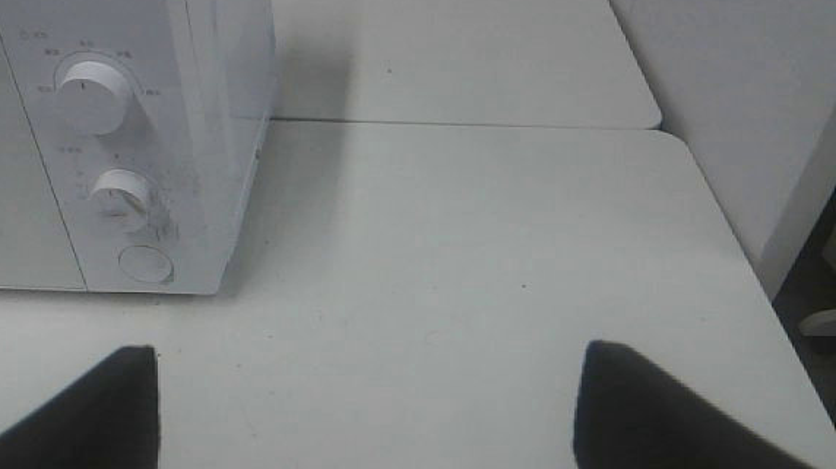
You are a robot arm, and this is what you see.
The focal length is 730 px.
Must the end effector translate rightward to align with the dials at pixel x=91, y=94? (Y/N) N
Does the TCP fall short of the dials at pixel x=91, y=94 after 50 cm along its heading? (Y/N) N
